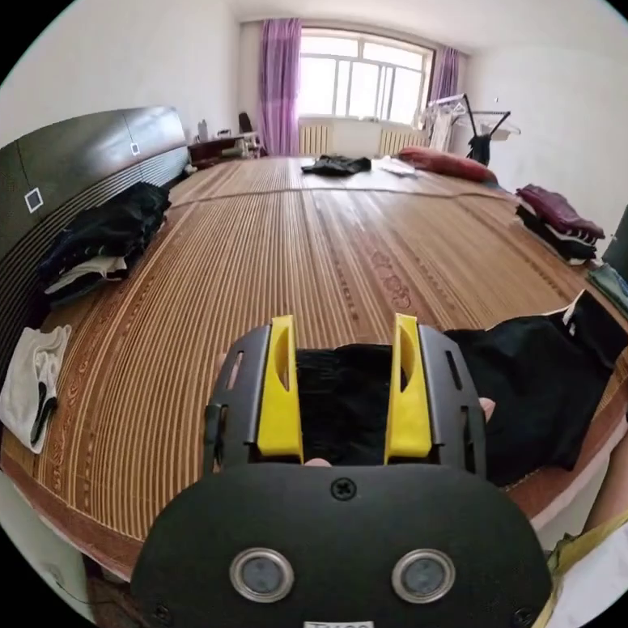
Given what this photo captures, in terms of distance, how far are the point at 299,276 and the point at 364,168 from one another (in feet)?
4.714

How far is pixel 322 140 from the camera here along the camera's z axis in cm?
402.6

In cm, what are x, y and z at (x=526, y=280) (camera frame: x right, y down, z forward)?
(70.1, -11.4, 54.2)

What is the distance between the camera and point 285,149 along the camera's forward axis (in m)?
4.029

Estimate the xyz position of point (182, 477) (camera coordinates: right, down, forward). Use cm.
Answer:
(-19.8, 23.3, 25.1)

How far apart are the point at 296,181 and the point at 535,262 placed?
125.6cm

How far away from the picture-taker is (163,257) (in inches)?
25.88

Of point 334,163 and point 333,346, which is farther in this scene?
point 334,163

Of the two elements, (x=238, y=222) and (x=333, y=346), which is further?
(x=238, y=222)

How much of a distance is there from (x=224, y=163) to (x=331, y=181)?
1.546 m

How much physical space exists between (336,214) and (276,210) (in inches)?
9.56

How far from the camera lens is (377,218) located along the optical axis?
821 millimetres

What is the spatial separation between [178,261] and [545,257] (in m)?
1.397

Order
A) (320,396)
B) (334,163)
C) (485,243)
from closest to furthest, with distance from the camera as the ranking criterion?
(320,396) → (485,243) → (334,163)

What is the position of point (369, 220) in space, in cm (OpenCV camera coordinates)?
(20.4, -35.5, 80.3)

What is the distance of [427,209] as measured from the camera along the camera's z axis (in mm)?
921

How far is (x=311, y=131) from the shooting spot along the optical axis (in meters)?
3.906

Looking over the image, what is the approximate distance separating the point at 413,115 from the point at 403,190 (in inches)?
179.42

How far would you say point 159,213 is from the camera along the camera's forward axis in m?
0.740

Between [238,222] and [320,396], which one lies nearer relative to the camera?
[320,396]

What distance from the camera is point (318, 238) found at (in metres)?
0.701

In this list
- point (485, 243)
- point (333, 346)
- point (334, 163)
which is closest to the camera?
point (333, 346)

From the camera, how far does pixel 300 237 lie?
70.7 cm
